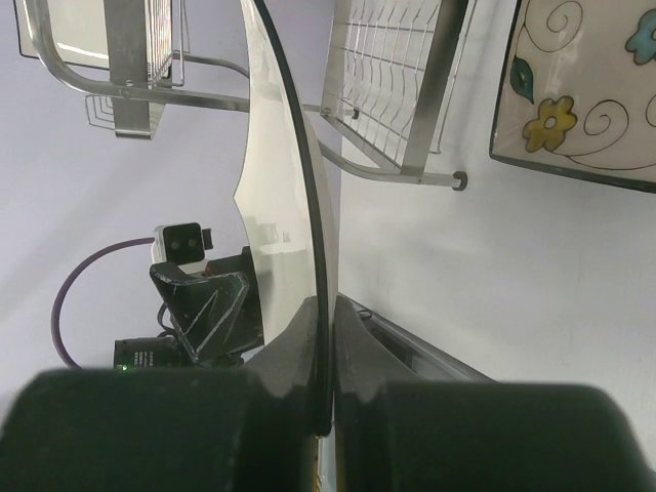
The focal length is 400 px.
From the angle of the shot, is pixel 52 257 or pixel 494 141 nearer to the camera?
pixel 494 141

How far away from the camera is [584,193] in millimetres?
315

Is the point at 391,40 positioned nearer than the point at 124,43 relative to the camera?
No

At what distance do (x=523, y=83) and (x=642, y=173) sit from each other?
13.7 cm

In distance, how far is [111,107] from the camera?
347 mm

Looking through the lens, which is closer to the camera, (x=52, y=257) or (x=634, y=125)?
(x=634, y=125)

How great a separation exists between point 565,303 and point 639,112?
15.6 cm

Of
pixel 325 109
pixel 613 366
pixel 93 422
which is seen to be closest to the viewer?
pixel 93 422

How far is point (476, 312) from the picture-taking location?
1.465 ft

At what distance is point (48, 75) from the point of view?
2.439 ft

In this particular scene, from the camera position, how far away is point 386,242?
2.182ft

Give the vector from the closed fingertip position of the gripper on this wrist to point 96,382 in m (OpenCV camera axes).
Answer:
(-0.018, -0.007, -0.116)

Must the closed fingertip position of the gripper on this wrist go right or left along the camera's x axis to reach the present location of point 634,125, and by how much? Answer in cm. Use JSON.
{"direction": "right", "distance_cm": 20.0}

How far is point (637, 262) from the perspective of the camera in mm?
278

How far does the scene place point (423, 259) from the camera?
0.554 meters

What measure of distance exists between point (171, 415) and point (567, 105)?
1.182 ft

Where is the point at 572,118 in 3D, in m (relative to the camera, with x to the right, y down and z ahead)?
(0.184, -0.101, 0.300)

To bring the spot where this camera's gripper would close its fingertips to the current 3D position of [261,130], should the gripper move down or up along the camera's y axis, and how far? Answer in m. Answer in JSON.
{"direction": "up", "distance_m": 0.074}

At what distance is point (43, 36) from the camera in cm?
29.3

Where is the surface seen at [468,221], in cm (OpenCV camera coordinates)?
(16.0, -3.4, 45.8)

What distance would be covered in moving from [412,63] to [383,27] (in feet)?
0.374

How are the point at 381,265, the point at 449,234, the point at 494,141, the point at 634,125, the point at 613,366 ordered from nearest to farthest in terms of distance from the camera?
the point at 634,125 → the point at 613,366 → the point at 494,141 → the point at 449,234 → the point at 381,265

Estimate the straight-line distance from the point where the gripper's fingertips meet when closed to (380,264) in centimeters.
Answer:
54.7

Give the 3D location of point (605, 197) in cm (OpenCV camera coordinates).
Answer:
(20.8, -4.1, 29.9)

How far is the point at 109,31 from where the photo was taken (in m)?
0.312

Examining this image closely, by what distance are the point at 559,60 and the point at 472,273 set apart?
22.6cm
